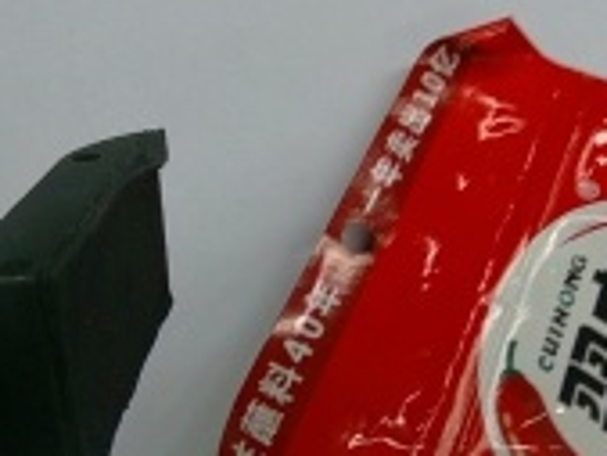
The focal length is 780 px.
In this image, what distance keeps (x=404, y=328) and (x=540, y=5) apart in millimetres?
114

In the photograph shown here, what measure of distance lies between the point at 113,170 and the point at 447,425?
0.095 metres

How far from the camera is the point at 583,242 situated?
181mm

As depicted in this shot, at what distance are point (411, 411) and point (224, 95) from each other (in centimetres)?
9.6

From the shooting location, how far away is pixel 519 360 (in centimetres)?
16.8

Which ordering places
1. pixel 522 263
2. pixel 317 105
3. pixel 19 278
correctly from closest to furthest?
1. pixel 19 278
2. pixel 522 263
3. pixel 317 105

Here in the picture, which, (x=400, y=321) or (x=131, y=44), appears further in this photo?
(x=131, y=44)

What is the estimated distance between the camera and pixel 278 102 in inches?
8.11

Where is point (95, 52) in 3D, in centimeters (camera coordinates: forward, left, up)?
(21.3, 5.5, 4.7)

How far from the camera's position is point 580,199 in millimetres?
187

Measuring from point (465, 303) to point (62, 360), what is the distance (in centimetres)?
11.3

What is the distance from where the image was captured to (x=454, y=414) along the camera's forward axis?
161mm

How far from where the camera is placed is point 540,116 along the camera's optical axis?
0.655ft

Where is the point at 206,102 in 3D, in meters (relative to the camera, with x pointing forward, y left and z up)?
(0.206, 0.025, 0.033)

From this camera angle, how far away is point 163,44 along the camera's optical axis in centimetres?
21.5

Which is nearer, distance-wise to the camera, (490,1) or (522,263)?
(522,263)

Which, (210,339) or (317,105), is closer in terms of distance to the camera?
(210,339)

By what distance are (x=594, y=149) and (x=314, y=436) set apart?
0.102 meters

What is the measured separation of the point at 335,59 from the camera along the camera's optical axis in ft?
0.701

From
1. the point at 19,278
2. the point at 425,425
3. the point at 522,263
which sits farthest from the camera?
the point at 522,263

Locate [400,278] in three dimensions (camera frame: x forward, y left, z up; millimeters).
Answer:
(175, -22, -11)

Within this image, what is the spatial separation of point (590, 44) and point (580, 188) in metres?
0.054

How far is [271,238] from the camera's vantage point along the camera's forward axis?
0.187 m
